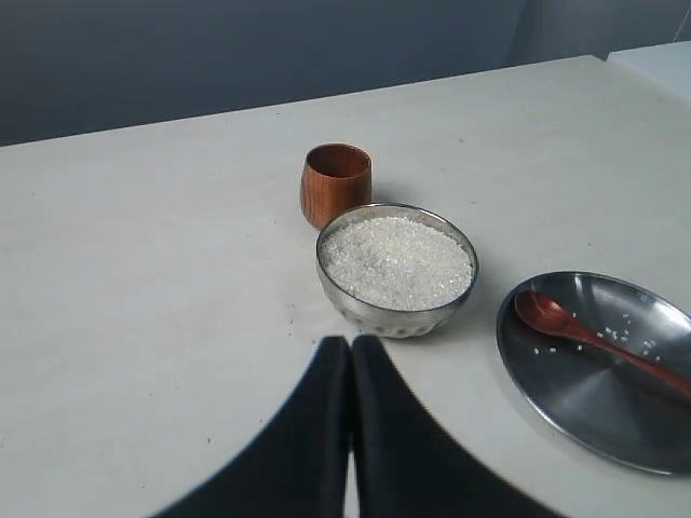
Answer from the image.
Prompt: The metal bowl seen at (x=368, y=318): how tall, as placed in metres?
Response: 0.062

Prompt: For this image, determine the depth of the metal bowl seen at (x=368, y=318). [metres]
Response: 0.419

